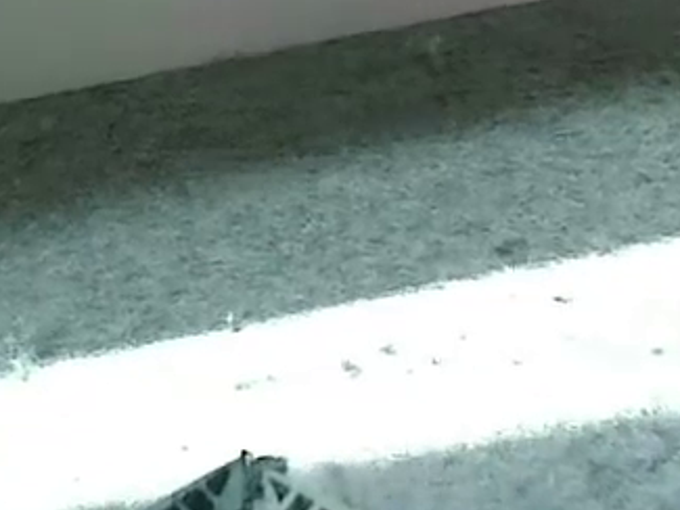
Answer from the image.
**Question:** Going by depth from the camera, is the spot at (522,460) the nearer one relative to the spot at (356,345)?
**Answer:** yes

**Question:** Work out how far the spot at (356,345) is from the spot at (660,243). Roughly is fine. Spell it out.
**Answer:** four inches

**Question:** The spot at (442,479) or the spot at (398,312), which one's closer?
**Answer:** the spot at (442,479)

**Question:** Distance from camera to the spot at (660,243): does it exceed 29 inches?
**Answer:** no

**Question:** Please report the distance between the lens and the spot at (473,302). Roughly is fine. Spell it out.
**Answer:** twelve inches

